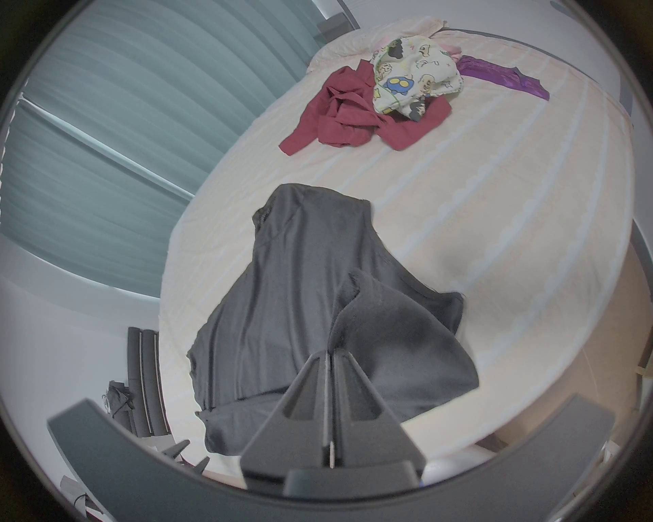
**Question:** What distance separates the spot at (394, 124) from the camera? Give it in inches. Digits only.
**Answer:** 9.2

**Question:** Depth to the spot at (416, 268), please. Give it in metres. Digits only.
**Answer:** 0.195

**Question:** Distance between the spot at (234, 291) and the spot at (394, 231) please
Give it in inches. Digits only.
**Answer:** 13.2

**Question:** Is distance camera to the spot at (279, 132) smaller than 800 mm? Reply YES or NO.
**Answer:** YES

